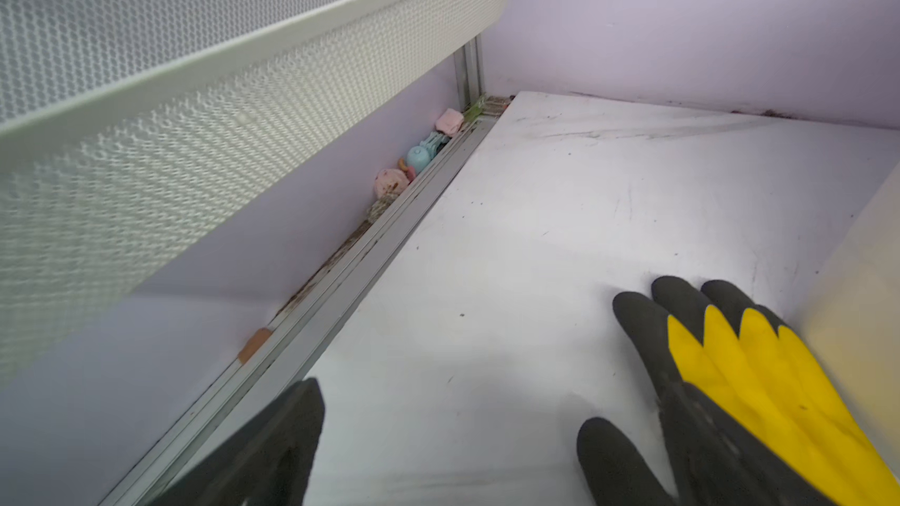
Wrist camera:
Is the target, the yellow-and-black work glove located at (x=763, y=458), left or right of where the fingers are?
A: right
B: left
A

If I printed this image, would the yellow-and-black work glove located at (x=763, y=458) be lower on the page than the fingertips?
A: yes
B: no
A

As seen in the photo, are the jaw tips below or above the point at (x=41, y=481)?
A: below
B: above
B

